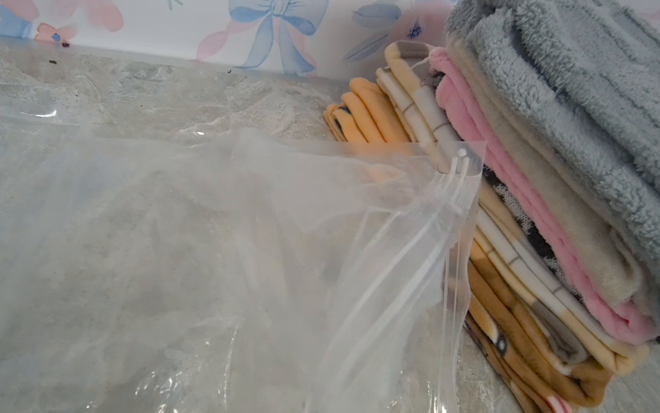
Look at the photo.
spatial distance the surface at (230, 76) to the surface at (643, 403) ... 634 mm
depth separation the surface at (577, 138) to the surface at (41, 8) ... 66 mm
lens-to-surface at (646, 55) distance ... 345 mm
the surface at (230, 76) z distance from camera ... 486 mm
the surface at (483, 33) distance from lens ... 349 mm
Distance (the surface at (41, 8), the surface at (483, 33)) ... 448 mm
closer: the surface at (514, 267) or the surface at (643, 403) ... the surface at (514, 267)
